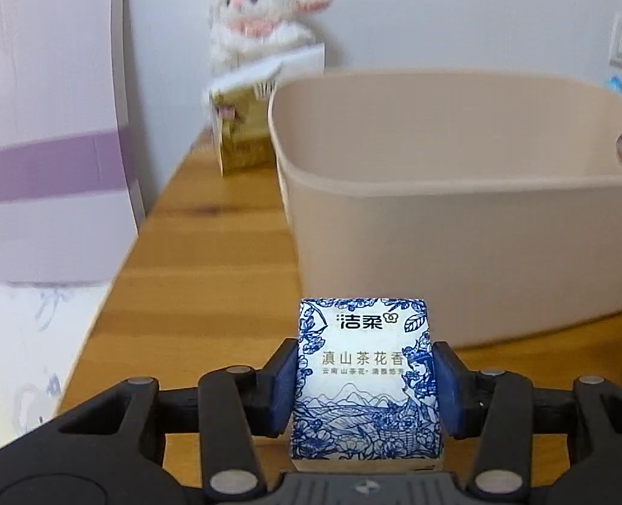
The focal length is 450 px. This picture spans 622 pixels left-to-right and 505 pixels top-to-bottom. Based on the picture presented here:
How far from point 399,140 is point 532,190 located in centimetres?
20.7

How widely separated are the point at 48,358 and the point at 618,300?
2.295 ft

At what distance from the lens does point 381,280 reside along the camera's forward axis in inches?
7.91

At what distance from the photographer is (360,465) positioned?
0.12 metres

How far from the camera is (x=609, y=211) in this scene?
0.18 m

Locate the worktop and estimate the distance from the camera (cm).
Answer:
[221,235], 36.9 cm

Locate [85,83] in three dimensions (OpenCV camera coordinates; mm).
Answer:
(-333, -238, 563)

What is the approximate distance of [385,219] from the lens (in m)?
0.18

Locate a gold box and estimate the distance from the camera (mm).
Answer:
(241, 132), 445 mm

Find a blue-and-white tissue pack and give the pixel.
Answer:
[365, 380]

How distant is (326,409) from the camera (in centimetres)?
12.8

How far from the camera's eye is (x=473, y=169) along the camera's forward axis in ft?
1.26

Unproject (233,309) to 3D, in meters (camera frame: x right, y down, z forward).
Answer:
(-0.052, 0.038, 0.296)

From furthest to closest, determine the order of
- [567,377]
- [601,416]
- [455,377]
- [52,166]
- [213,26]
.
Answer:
1. [52,166]
2. [213,26]
3. [567,377]
4. [455,377]
5. [601,416]

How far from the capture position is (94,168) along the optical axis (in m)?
0.62

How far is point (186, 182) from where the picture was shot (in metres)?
0.45

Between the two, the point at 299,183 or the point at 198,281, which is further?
the point at 198,281

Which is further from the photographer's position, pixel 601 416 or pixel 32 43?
pixel 32 43

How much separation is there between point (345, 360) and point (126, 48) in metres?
0.67

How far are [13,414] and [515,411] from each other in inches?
26.73
